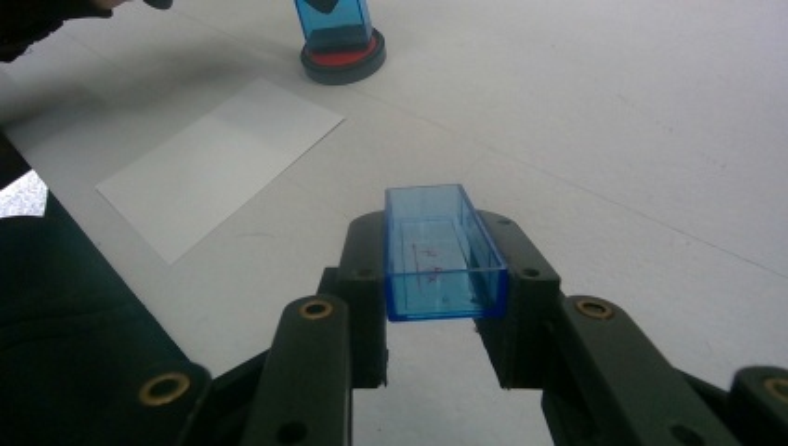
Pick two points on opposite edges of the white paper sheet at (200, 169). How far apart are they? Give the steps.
Physical size ≈ 14.3 cm
Opposite edges: (133, 226), (290, 95)
Size in pixels = √((290 - 133)² + (226 - 95)²) = 204 px
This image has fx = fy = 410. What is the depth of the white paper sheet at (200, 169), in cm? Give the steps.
Depth = focal length × physical size / size in pixels = 410 × 14.3 / 204 = 28.7 cm
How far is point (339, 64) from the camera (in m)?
0.307
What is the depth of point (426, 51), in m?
0.324
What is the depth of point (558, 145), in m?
0.245
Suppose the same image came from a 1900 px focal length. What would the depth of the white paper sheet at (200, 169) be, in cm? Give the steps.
Depth = focal length × physical size / size in pixels = 1900 × 14.3 / 204 = 133.2 cm
